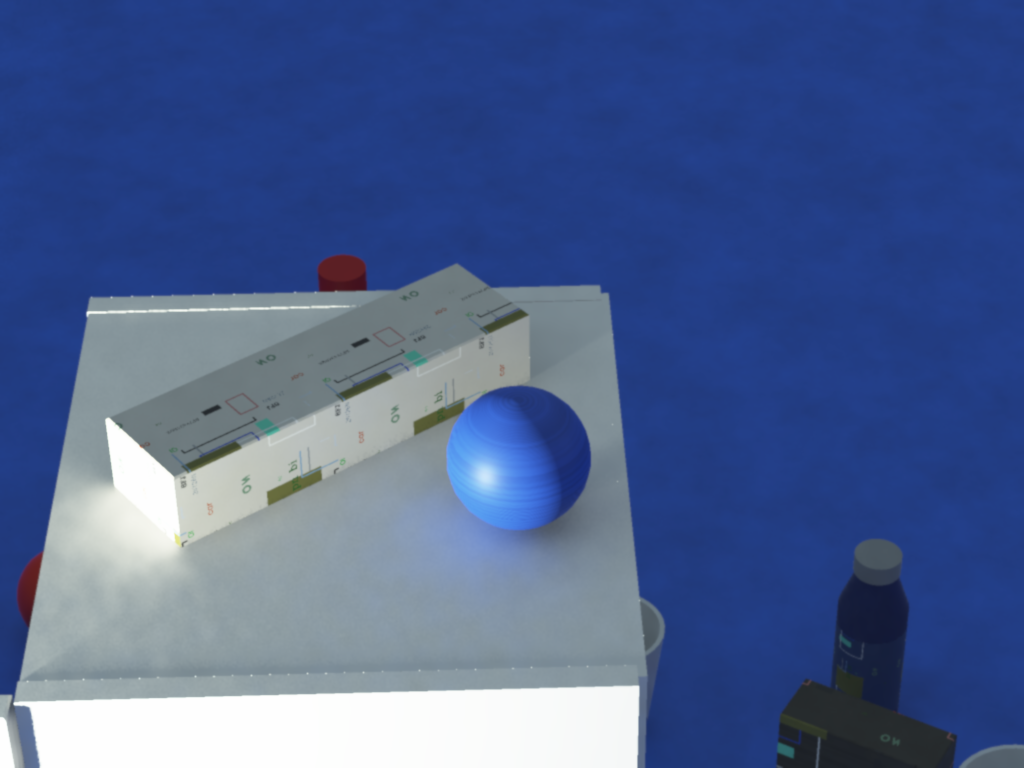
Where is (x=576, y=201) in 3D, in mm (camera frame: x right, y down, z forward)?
(56, -158, 2187)

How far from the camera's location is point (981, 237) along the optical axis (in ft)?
7.004

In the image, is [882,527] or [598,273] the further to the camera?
[598,273]

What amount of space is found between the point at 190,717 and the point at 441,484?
15.4 centimetres

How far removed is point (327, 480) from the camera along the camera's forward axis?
1.031 metres

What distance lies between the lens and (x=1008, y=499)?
1855mm

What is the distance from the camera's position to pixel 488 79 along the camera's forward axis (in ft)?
7.736

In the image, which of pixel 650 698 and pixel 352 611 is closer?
pixel 352 611

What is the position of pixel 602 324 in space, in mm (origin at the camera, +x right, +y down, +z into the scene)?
(40, -26, 1117)

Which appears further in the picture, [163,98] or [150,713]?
[163,98]

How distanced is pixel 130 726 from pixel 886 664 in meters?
0.788

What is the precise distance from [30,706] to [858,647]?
0.796 meters

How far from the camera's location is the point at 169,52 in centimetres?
240.6

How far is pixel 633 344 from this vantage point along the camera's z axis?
2.016 meters

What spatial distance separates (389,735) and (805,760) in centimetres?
55.0

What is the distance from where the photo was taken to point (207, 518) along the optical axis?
3.275 feet

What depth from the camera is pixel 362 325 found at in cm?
105.7
